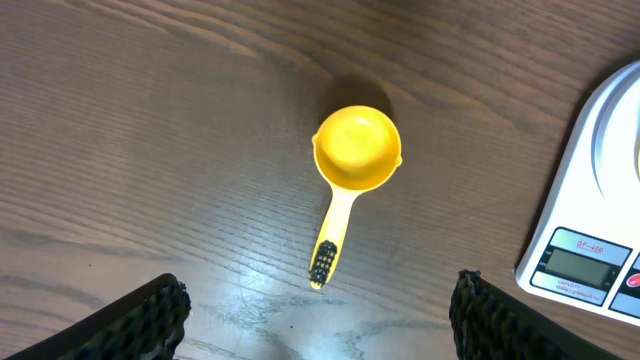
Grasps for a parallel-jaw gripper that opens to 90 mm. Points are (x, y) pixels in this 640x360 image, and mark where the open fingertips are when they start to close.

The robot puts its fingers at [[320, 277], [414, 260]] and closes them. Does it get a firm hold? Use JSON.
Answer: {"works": false, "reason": "slips"}

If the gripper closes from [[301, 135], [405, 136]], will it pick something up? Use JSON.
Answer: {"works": true}

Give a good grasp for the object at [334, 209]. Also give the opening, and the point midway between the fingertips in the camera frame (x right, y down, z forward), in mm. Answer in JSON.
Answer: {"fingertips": [[307, 178], [405, 165]], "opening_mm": 81, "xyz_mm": [27, -7, 267]}

